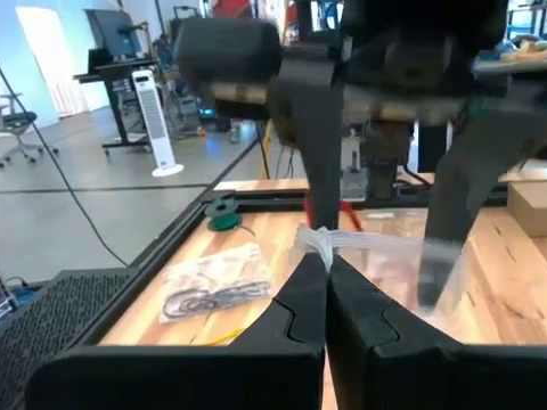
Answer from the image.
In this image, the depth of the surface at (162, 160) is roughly 3.6 m.
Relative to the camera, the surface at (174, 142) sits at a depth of 4.6 m.
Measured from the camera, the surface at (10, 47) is 4.7 m away.
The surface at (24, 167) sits 4.5 m from the camera.
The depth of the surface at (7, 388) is 0.6 m.
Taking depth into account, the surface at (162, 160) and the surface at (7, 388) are 3.1 m apart.
